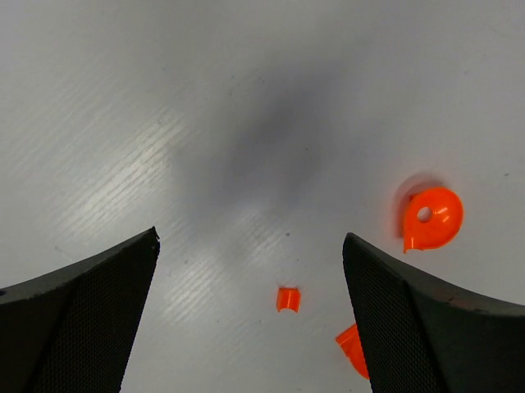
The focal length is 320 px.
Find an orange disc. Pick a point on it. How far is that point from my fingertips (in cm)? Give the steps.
Where the fingertips would meet: at (248, 236), depth: about 14.9 cm
Orange disc: at (432, 220), depth: about 24.6 cm
Forward = object depth - fingertip depth = 24.6 - 14.9 = 9.7 cm
Right of the fingertips: about 13.8 cm
Down from the fingertips: about -0.1 cm
Total distance = sqrt(forward^2 + right^2 + down^2) = sqrt(9.7^2 + 13.8^2 + (-0.1)^2) = 16.9 cm
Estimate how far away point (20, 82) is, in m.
0.197
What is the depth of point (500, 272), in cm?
27.7
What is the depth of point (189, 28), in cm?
20.3
